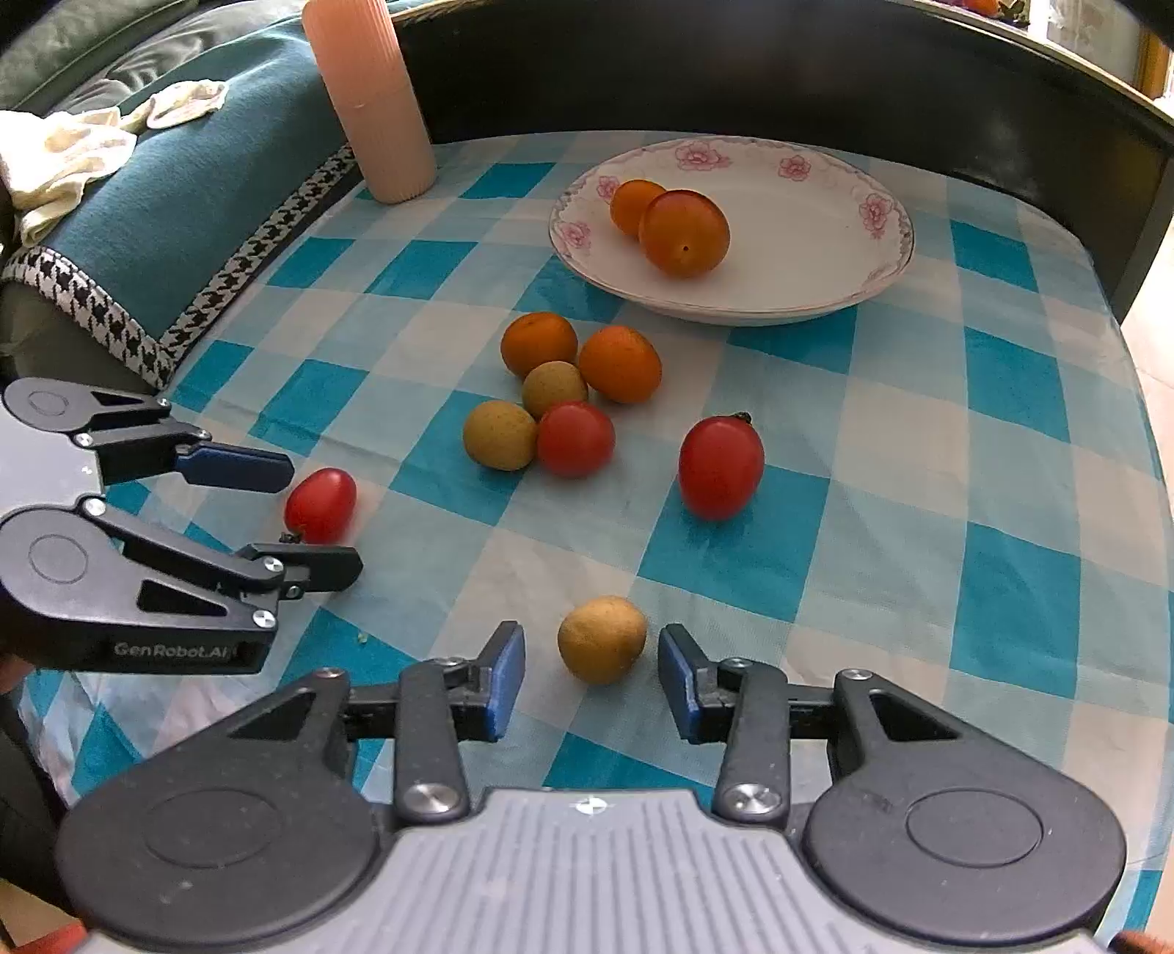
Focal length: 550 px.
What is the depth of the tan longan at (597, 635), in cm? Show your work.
Real size ≈ 2.3 cm
Opposite edges: (566, 615), (636, 661)
Size in the image = √((636 − 566)² + (661 − 615)²) = 84 px
Distance from the camera = focal length × real size ÷ size in the image = 550 × 2.3 ÷ 84 = 15.1 cm
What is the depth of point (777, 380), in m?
0.216
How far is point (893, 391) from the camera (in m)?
0.202
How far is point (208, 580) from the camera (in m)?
0.133
